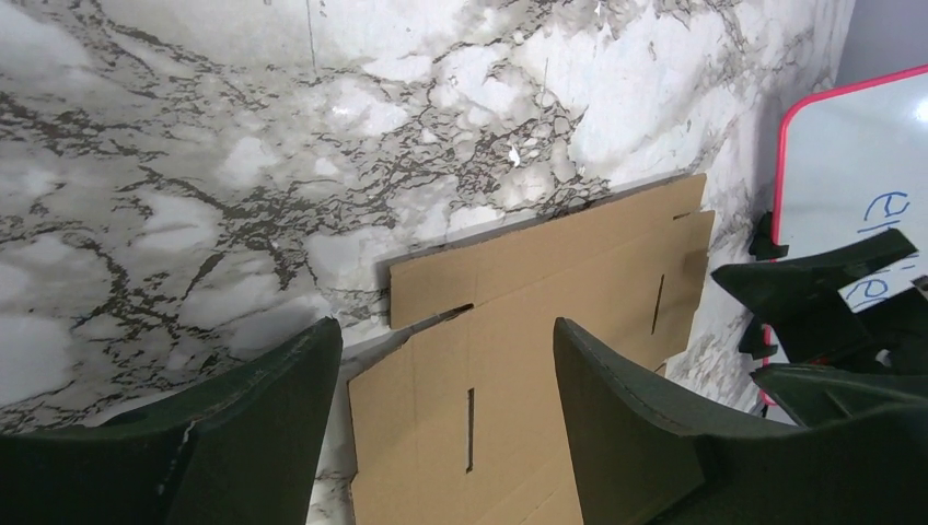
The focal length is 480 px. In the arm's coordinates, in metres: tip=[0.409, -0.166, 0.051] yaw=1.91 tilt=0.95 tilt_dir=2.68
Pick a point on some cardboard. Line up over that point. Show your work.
Cardboard: at (455, 404)
Spot straight below the gripper: (386, 304)
Gap right in the image ≈ 0.036 m
Gap up in the image ≈ -0.057 m
Image right, in the arm's axes = (cos(yaw), sin(yaw)) = (cos(1.91), sin(1.91)) = (-0.333, 0.943)
Image up, in the arm's axes = (-sin(yaw), cos(yaw)) = (-0.943, -0.333)
Move = gap right · image right + gap up · image up = 0.036 · (-0.333, 0.943) + (-0.057) · (-0.943, -0.333) = (0.042, 0.053) m
Target = tip + move = (0.409, -0.166) + (0.042, 0.053) = (0.451, -0.113) m
Length of the move = √(0.042² + 0.053²) = 0.068 m
Lined up to begin with (within 0.02 m)? 0.068 ≥ 0.02, so no
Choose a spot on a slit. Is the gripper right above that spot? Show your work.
Slit: at (662, 276)
Spot straight below the gripper: (386, 304)
Gap right in the image ≈ 0.237 m
Gap up in the image ≈ -0.039 m (as if seen from straight overhead; perspective puts the point's pixel above the landing spot)
Image right, in the arm's axes = (cos(yaw), sin(yaw)) = (cos(1.91), sin(1.91)) = (-0.333, 0.943)
Image up, in the arm's axes = (-sin(yaw), cos(yaw)) = (-0.943, -0.333)
Move = gap right · image right + gap up · image up = 0.237 · (-0.333, 0.943) + (-0.039) · (-0.943, -0.333) = (-0.042, 0.236) m
Target = tip + move = (0.409, -0.166) + (-0.042, 0.236) = (0.367, 0.070) m
Length of the move = √((-0.042)² + 0.236²) = 0.240 m
Lined up (within 0.02 m)? 0.240 ≥ 0.02, so no
